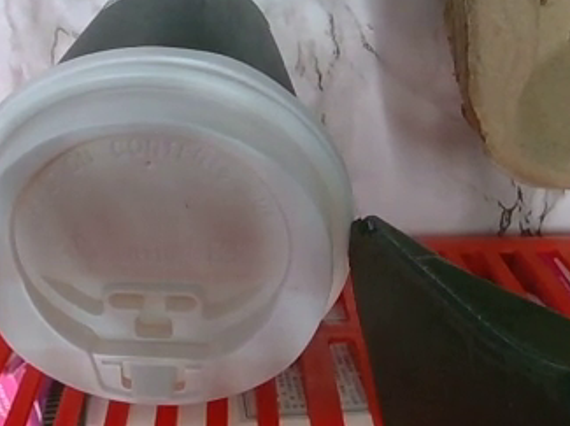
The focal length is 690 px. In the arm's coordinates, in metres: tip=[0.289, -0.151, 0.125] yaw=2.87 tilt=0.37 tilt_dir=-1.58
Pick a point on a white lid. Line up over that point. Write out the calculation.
White lid: at (156, 195)
Spot straight below the gripper: (161, 233)
Offset right in the picture: about -0.001 m
Offset up in the picture: about 0.010 m
Picture right, in the arm's axes = (cos(yaw), sin(yaw)) = (cos(2.87), sin(2.87)) = (-0.963, 0.268)
Picture up, in the arm's axes = (-sin(yaw), cos(yaw)) = (-0.268, -0.963)
Move = offset right * picture right + offset up * picture up = -0.001 * (-0.963, 0.268) + 0.010 * (-0.268, -0.963) = (-0.002, -0.010) m
New position = tip + move = (0.289, -0.151) + (-0.002, -0.010) = (0.287, -0.161) m
Length of the move = sqrt((-0.002)^2 + (-0.010)^2) = 0.010 m
Lined up before moving (within 0.02 m)? 0.010 < 0.02, so yes
